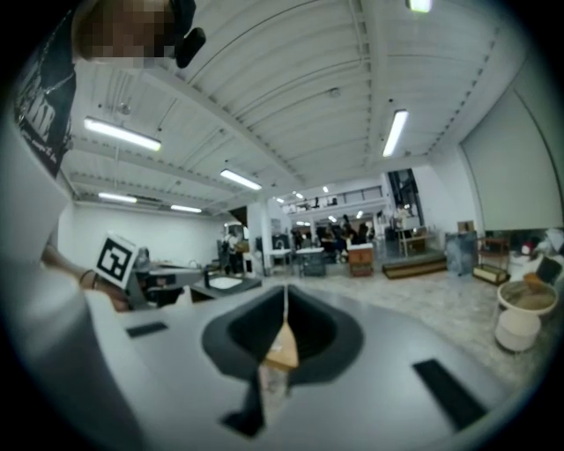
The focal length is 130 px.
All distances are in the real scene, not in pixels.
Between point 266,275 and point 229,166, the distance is 3.4 metres.
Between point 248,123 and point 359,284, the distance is 3.7 metres.
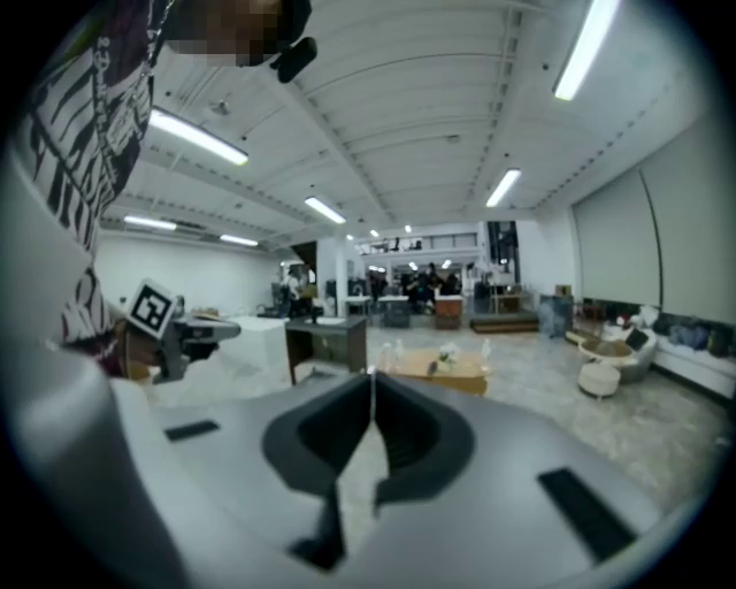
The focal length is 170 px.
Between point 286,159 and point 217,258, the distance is 4.6 metres.
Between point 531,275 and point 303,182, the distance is 5.9 metres.
